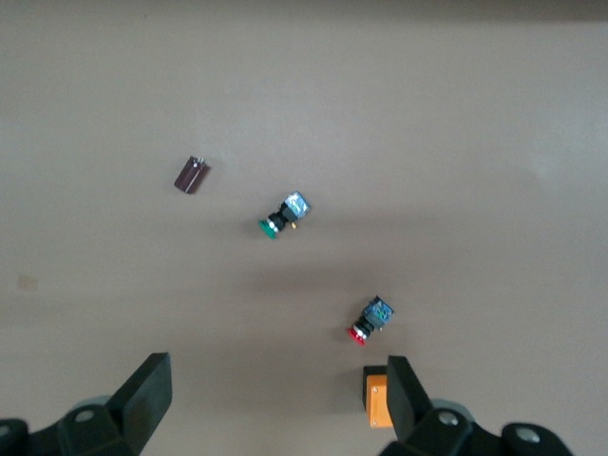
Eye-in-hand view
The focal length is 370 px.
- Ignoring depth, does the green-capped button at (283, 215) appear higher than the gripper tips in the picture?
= Yes.
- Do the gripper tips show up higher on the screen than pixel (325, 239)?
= No.
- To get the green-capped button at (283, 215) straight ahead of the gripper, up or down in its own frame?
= up
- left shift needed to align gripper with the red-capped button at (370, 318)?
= No.
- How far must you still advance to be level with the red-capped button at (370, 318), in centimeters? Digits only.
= 40.9
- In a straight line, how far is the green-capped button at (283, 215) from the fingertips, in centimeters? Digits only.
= 40.3
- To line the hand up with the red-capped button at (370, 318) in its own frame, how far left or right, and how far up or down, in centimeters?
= right 11.8, then down 13.1
